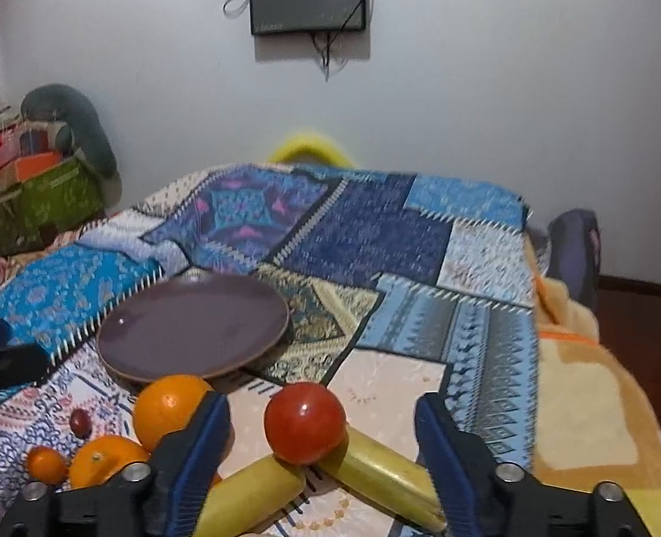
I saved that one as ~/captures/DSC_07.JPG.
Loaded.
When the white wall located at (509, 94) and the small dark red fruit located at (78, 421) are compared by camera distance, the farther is the white wall.
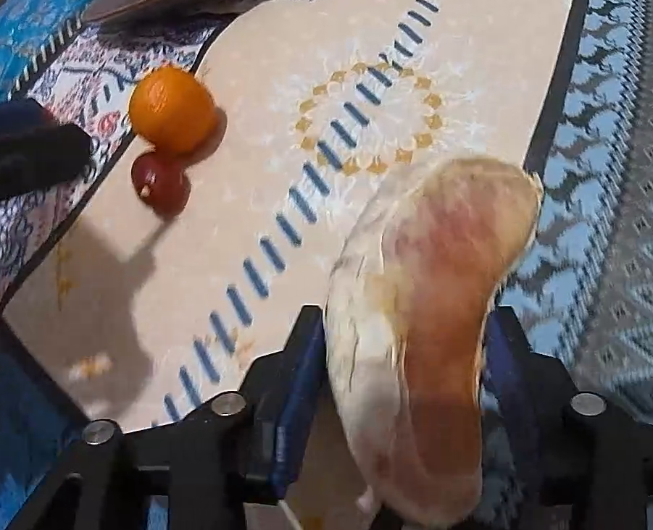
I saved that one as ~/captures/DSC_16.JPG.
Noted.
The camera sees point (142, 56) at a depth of 22.6 centimeters.
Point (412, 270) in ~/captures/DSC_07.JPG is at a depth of 45.5 centimeters.
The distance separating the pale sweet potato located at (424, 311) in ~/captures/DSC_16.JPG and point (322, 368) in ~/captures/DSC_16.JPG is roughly 2.9 centimeters.
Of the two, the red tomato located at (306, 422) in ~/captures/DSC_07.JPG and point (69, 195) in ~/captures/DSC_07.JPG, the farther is point (69, 195) in ~/captures/DSC_07.JPG.
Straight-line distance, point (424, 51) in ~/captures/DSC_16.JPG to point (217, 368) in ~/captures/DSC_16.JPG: 14.0 centimeters.
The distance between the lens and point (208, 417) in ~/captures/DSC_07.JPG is 9.4 centimeters.
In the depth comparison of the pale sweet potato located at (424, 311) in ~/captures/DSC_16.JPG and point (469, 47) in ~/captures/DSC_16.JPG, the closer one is the pale sweet potato located at (424, 311) in ~/captures/DSC_16.JPG.
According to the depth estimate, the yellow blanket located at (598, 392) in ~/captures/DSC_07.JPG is 26.0 centimeters from the camera.
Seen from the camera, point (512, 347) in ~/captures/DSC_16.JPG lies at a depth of 9.4 centimeters.
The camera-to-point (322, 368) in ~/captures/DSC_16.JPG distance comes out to 11.0 centimeters.
